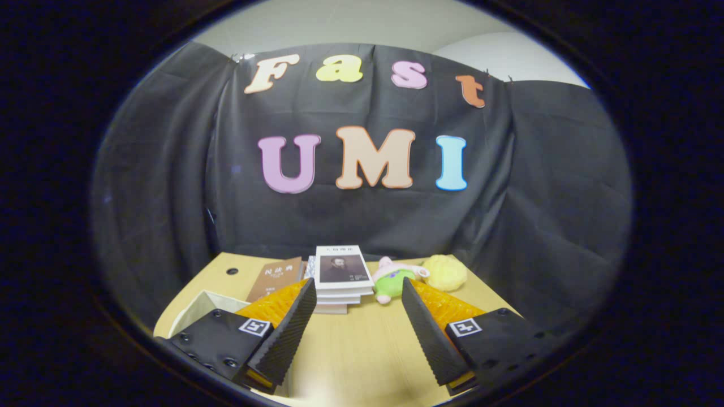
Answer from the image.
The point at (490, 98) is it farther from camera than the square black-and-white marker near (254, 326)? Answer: Yep
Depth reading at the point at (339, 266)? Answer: 551 mm
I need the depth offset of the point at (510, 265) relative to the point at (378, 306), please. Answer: 315 mm
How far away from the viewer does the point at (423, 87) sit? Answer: 780 mm
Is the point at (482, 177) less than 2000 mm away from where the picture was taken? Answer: Yep
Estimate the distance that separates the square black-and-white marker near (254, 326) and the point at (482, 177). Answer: 1091 mm
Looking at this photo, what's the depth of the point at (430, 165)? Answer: 864 mm
